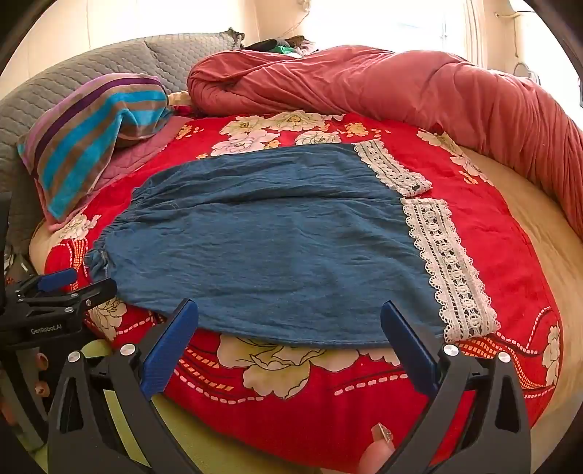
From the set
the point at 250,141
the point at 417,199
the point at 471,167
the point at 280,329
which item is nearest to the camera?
the point at 280,329

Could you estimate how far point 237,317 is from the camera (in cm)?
17.7

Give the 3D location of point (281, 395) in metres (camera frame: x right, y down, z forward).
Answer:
(-0.006, 0.118, 0.140)

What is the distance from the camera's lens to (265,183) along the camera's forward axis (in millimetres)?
317

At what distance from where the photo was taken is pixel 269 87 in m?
0.610

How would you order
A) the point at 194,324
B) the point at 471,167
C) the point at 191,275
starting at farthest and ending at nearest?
the point at 471,167 > the point at 191,275 > the point at 194,324

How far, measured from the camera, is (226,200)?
306 millimetres

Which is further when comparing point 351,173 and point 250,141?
point 250,141

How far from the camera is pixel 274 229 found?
0.256m

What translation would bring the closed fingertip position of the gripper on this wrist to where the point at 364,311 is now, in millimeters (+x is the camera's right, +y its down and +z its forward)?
(61, 23, 44)

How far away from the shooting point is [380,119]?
1.781 feet

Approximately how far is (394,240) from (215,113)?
807 millimetres

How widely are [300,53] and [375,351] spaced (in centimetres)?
232.3

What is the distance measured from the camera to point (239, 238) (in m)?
0.250

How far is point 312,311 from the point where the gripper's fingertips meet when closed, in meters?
0.055

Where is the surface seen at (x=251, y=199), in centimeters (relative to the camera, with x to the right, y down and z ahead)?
(-5.3, -5.7, 30.6)

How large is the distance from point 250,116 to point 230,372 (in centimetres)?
70.1

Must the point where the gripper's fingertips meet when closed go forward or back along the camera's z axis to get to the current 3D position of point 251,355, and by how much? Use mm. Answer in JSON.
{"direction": "forward", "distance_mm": 33}

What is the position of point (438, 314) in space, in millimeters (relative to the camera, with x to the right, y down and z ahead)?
(130, 65, 155)

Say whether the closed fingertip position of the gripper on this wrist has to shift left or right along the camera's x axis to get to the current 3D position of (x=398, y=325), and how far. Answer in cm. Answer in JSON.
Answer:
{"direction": "right", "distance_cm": 4.8}

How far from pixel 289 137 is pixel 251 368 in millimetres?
473

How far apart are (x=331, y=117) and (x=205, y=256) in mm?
543

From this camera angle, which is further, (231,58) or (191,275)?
(231,58)

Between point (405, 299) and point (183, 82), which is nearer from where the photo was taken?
point (405, 299)

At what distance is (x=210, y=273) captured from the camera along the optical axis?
8.59 inches

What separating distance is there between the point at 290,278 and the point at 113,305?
217mm

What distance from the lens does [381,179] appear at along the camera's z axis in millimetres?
341
